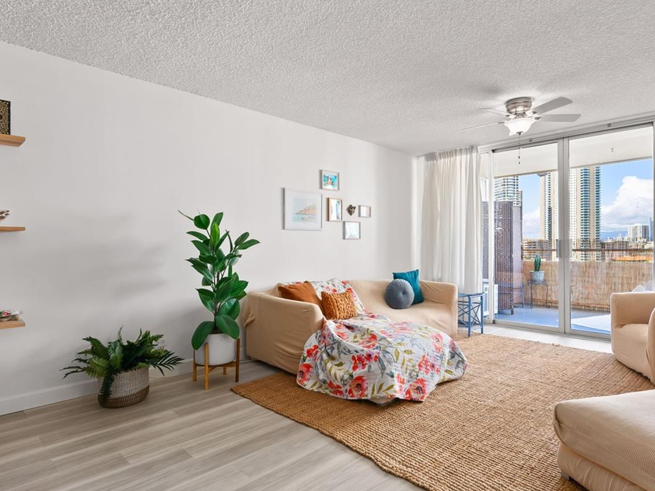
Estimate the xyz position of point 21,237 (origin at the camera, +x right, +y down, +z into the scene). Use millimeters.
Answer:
(-2136, -55, 3027)

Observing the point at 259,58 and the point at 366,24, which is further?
the point at 259,58

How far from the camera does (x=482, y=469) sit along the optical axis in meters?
1.98

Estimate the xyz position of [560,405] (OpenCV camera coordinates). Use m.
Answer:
(1.10, 0.75, 1.82)

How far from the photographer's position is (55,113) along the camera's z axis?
317 centimetres

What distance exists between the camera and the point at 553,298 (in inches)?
199

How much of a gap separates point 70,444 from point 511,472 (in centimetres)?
245

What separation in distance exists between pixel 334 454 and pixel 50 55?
134 inches

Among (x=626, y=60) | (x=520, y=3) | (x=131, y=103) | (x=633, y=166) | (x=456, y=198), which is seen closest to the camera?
(x=520, y=3)

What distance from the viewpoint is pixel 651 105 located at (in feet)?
12.5

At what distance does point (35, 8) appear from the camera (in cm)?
253

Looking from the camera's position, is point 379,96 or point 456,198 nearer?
point 379,96

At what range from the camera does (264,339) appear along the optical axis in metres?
3.90

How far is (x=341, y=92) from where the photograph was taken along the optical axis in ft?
12.3

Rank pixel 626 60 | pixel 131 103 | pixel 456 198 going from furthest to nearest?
pixel 456 198 → pixel 131 103 → pixel 626 60

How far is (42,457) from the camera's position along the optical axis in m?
2.34

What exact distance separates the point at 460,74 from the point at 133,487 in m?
3.49

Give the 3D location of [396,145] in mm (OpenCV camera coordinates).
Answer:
(1011, -1430, 5689)

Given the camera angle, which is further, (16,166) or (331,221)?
(331,221)

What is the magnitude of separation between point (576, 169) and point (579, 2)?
3.17 metres

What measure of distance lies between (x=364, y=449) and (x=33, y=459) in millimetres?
1800

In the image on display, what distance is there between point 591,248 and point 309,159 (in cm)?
360

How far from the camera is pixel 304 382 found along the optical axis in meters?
3.29
